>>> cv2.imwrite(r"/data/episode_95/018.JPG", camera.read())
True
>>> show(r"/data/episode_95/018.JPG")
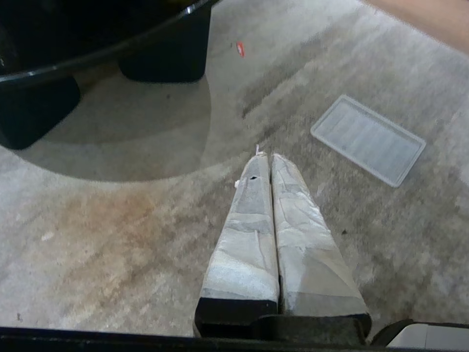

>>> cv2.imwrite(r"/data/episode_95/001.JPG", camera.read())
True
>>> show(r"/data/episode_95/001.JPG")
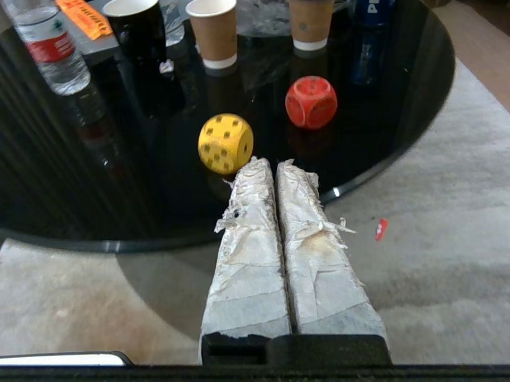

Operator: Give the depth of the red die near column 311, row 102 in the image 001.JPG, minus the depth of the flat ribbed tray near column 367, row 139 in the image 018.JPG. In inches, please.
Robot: -17.6 inches
